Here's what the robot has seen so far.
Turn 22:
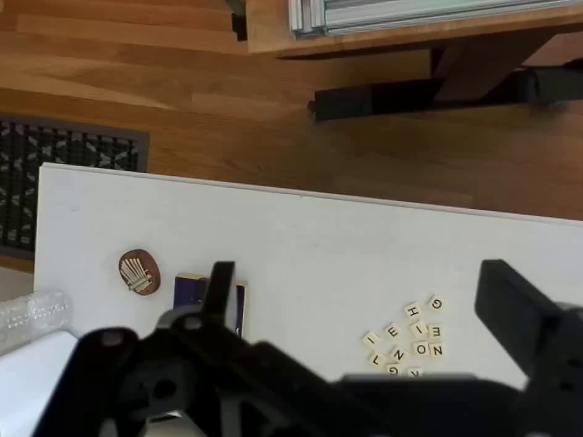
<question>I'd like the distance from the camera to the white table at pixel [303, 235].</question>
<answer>roughly 62.4 cm</answer>
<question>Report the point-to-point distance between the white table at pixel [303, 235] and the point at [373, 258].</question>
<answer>roughly 9.9 cm</answer>
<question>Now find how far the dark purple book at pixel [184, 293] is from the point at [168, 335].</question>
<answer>roughly 52.4 cm</answer>
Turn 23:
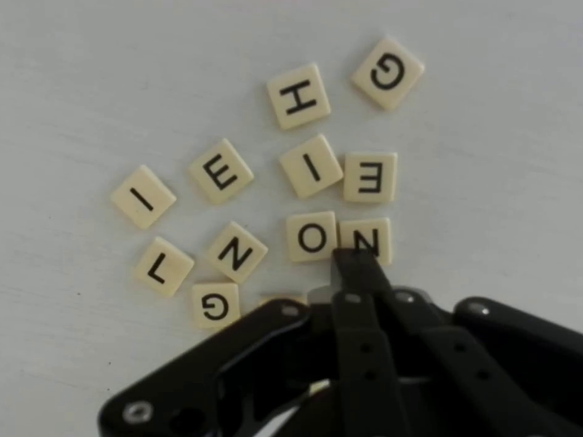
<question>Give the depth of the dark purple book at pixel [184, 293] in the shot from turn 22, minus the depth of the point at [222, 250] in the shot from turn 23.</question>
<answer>44.4 cm</answer>
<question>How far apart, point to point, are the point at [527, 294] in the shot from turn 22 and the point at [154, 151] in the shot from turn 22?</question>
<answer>roughly 129.0 cm</answer>
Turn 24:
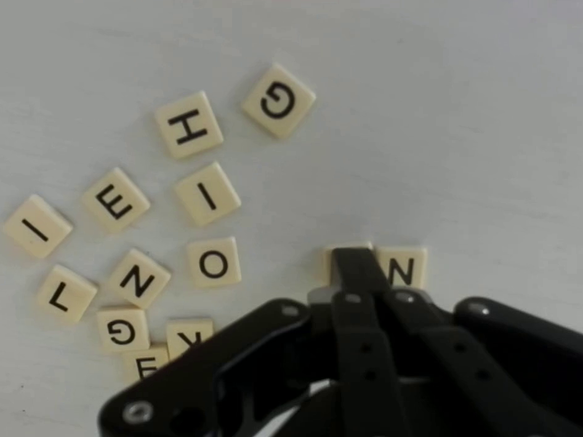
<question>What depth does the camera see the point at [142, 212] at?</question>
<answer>roughly 16.2 cm</answer>
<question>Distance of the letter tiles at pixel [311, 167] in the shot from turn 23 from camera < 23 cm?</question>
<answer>yes</answer>
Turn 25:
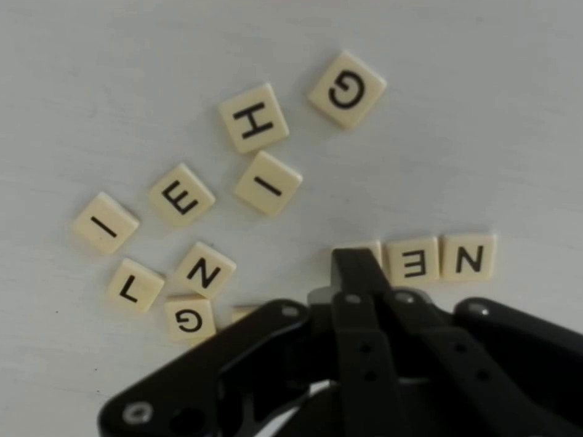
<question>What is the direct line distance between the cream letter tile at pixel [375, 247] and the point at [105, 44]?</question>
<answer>roughly 11.8 cm</answer>
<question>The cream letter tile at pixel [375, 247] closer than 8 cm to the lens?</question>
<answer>no</answer>
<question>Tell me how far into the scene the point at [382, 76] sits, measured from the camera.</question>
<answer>roughly 14.8 cm</answer>
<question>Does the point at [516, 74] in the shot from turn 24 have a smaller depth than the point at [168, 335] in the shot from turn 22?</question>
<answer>no</answer>
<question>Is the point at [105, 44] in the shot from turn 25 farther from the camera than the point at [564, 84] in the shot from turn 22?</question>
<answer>no</answer>
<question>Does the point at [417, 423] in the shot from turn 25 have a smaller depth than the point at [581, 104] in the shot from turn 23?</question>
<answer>yes</answer>
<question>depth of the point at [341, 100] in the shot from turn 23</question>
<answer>roughly 16.3 cm</answer>
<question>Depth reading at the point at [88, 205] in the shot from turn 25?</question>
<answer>roughly 16.2 cm</answer>
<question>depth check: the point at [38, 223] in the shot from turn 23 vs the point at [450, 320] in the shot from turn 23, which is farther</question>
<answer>the point at [38, 223] in the shot from turn 23</answer>
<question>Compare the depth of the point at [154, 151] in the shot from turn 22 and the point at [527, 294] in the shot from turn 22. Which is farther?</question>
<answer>the point at [154, 151] in the shot from turn 22</answer>
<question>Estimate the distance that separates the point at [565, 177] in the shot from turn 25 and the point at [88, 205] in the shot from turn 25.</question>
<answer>roughly 17.1 cm</answer>
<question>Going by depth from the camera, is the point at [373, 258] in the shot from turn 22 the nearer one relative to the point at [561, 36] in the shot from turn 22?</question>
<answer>yes</answer>
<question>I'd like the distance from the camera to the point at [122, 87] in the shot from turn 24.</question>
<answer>roughly 15.1 cm</answer>
